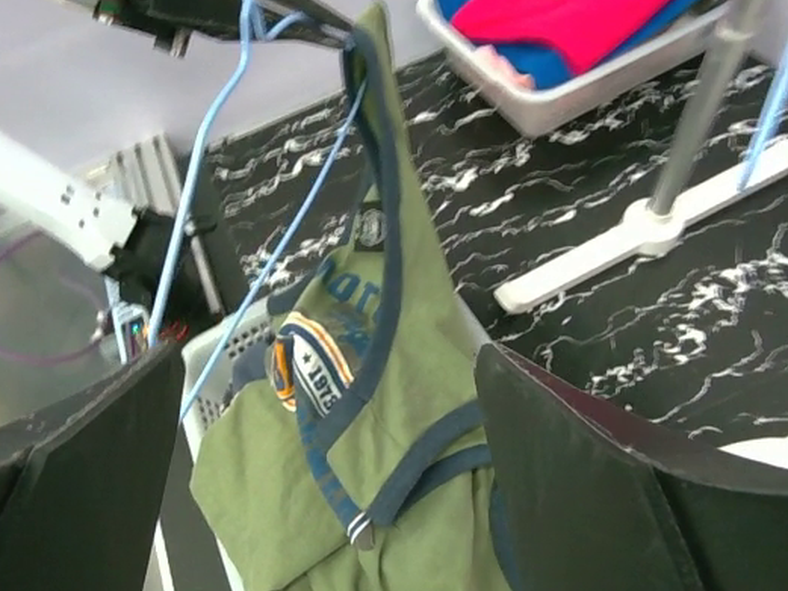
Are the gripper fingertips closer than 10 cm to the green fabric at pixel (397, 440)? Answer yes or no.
No
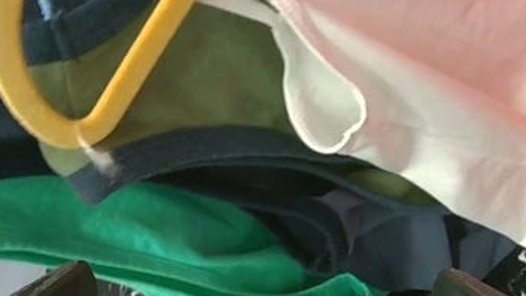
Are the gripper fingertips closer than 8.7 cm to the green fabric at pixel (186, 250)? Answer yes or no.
No
